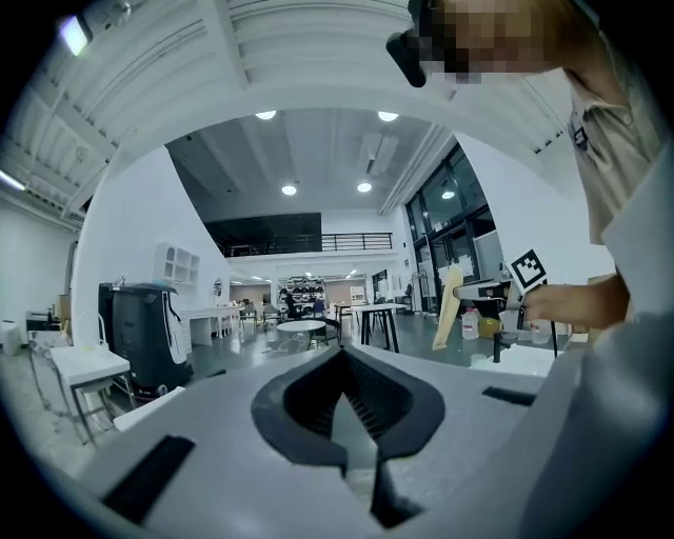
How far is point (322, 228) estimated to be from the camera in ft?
23.641

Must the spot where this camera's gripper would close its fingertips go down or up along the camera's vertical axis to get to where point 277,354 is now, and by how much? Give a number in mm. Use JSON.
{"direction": "down", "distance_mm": 1454}

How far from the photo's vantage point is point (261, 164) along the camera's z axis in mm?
5452

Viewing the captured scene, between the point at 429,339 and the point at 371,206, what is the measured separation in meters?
6.510

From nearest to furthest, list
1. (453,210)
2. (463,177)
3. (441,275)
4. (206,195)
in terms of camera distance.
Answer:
(463,177) → (453,210) → (441,275) → (206,195)

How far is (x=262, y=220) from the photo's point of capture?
748.6cm

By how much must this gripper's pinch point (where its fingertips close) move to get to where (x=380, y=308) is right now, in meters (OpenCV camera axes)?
(0.552, 0.507, 1.948)

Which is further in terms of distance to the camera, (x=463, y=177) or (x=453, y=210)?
(x=453, y=210)

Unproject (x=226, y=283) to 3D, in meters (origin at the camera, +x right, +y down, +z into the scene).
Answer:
(-3.598, 0.525, 4.473)

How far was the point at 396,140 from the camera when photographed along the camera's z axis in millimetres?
3884

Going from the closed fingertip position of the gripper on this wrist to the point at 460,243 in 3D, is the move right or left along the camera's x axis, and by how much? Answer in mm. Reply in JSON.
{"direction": "right", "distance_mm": 3348}

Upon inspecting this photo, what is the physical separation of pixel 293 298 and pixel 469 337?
6.065m

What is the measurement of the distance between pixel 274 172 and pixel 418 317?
811.2 centimetres

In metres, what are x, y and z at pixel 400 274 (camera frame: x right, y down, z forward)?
(2.751, 0.305, 6.806)

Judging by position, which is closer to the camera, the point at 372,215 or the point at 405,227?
the point at 405,227

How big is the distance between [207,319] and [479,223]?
670.1 cm

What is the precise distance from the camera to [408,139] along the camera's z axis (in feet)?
13.856

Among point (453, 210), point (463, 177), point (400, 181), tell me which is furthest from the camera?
point (400, 181)

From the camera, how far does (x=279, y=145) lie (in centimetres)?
481.7

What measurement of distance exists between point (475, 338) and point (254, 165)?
28.340 feet

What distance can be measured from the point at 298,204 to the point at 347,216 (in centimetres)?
237.1

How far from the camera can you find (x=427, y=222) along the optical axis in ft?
16.999

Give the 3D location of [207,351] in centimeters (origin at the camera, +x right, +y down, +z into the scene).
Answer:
(-244.6, 156.8, 226.1)

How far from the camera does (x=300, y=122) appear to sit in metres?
3.952

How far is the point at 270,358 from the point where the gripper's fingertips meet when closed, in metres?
2.785

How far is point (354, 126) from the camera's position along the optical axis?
160.08 inches
